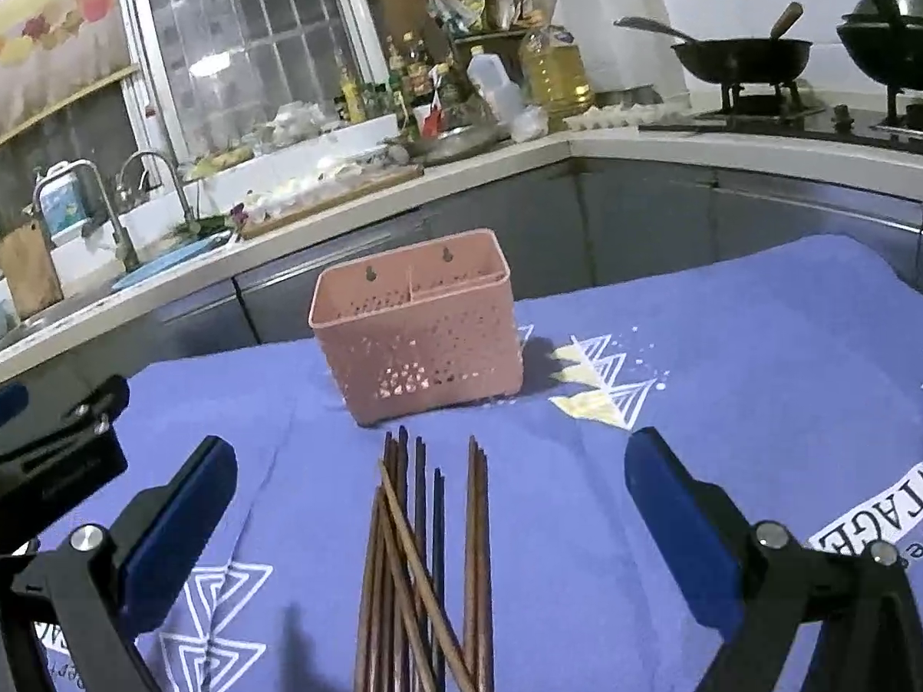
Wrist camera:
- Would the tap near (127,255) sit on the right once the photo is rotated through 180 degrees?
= yes
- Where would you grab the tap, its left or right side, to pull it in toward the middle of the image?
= right
